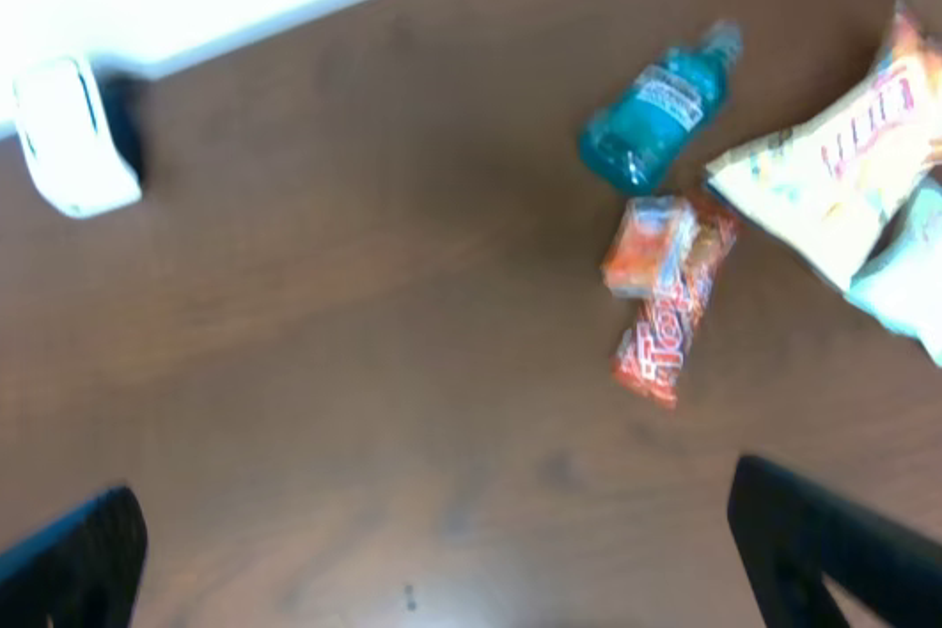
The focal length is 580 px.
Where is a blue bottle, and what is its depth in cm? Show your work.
Pixel: (659, 117)
Edges: (599, 177), (739, 37)
Apparent span = √((739 − 599)² + (177 − 37)²) = 198 px
Real span ≈ 18.0 cm
Depth = focal length × real span ÷ apparent span = 580 × 18.0 ÷ 198 = 52.7 cm
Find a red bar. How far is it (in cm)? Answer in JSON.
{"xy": [659, 346], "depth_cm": 45.3}
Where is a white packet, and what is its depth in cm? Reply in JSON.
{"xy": [930, 275], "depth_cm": 42.7}
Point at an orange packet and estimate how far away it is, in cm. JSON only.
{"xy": [650, 247], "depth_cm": 46.3}
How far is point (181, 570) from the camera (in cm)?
47.2
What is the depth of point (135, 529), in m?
0.09
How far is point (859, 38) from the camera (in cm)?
53.4
